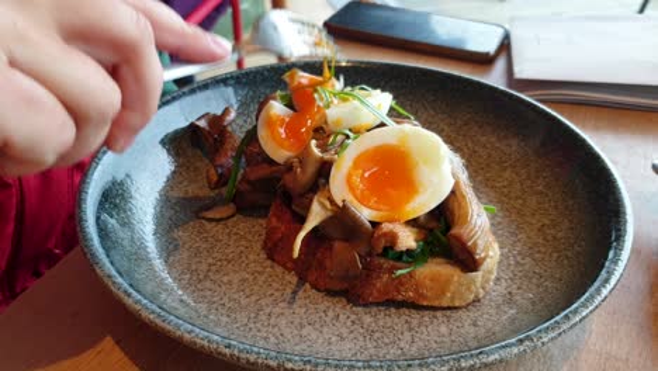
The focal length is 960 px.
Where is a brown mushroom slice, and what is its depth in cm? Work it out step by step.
Pixel: (467, 221)
Opposite edges: (453, 153), (475, 270)
Apparent size = √((475 − 453)² + (270 − 153)²) = 119 px
Real size ≈ 5.3 cm
Depth = focal length × real size ÷ apparent size = 960 × 5.3 ÷ 119 = 42.8 cm
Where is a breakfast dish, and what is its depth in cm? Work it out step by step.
Pixel: (355, 196)
Opposite edges: (208, 114), (492, 277)
Apparent size = √((492 − 208)² + (277 − 114)²) = 327 px
Real size ≈ 15.0 cm
Depth = focal length × real size ÷ apparent size = 960 × 15.0 ÷ 327 = 44.0 cm
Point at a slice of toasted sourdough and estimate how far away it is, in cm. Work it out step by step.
Pixel: (381, 271)
Opposite edges: (266, 252), (497, 257)
Apparent size = √((497 − 266)² + (257 − 252)²) = 231 px
Real size ≈ 10.3 cm
Depth = focal length × real size ÷ apparent size = 960 × 10.3 ÷ 231 = 42.8 cm
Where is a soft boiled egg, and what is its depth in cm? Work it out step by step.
Pixel: (392, 173)
Opposite edges: (329, 184), (449, 163)
Apparent size = √((449 − 329)² + (184 − 163)²) = 122 px
Real size ≈ 5.5 cm
Depth = focal length × real size ÷ apparent size = 960 × 5.5 ÷ 122 = 43.3 cm
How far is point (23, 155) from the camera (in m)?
0.320
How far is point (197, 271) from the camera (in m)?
0.450
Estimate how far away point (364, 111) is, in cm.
47.3
